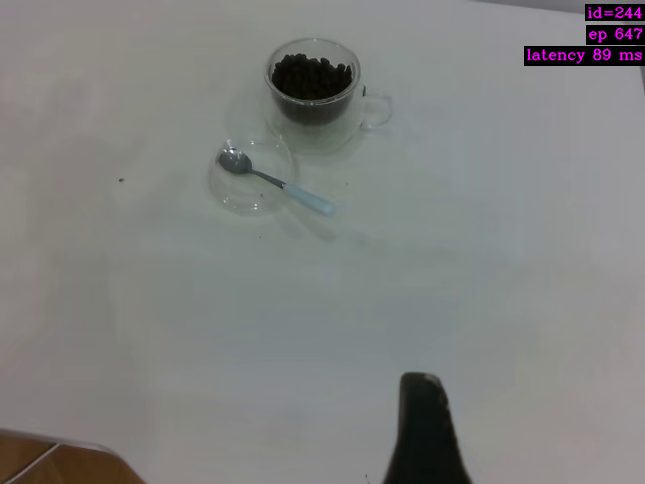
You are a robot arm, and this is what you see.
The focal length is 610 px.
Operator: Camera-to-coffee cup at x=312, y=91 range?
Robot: 55.9 centimeters
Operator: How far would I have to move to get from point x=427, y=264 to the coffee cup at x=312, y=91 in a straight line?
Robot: 18.8 centimeters
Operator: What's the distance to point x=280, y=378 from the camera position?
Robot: 48.0 centimeters
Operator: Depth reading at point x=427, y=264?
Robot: 53.7 centimeters
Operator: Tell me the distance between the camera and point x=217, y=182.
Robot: 58.0 centimeters
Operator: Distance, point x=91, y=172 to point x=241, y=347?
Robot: 23.4 centimeters
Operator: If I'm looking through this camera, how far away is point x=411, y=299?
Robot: 51.8 centimeters
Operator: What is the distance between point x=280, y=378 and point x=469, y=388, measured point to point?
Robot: 14.6 centimeters
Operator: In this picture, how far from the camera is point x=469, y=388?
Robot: 47.8 centimeters
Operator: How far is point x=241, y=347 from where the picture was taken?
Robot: 49.3 centimeters
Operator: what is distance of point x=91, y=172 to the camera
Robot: 58.5 centimeters
